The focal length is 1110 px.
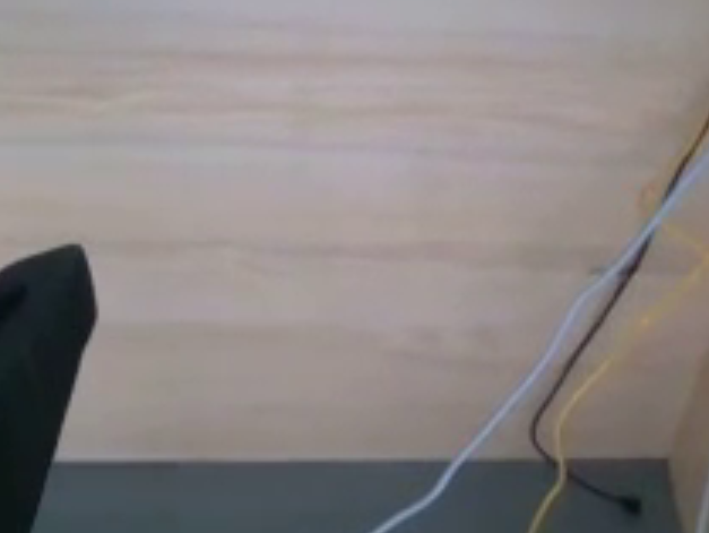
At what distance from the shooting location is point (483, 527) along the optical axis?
1.199 metres

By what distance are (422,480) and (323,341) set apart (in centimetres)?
21.0

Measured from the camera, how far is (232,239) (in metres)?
1.058

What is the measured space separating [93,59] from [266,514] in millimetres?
521

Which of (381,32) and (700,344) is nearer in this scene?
(381,32)

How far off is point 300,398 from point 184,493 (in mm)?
163

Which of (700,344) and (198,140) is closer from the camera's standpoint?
(198,140)

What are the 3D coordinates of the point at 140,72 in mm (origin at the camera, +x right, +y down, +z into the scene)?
(-166, -150, 941)

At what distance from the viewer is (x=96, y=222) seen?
1044 millimetres

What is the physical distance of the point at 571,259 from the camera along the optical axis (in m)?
1.072

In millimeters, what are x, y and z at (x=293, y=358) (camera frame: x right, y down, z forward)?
(-58, 96, 1163)

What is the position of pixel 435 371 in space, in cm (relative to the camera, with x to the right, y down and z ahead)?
(8.7, 11.2, 117.5)

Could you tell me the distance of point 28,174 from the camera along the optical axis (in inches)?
39.75

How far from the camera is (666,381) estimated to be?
46.24 inches

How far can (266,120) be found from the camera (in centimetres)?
96.8

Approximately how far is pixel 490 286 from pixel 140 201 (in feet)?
1.084

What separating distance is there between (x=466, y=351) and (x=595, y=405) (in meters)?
0.163

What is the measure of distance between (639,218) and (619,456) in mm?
341

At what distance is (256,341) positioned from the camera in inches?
45.15

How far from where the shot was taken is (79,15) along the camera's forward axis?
35.65 inches
